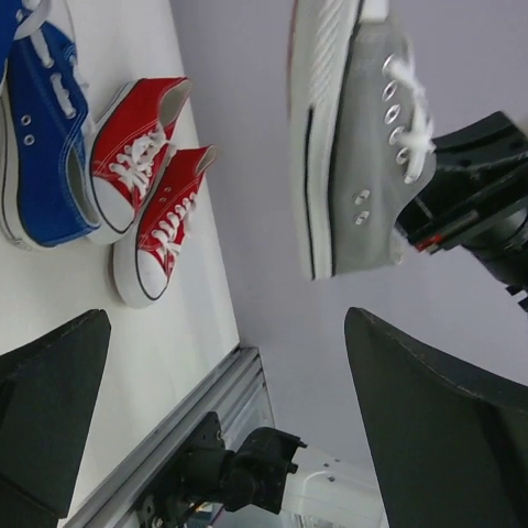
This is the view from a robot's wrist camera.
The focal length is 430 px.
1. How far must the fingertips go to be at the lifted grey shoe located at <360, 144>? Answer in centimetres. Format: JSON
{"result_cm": 14.4}
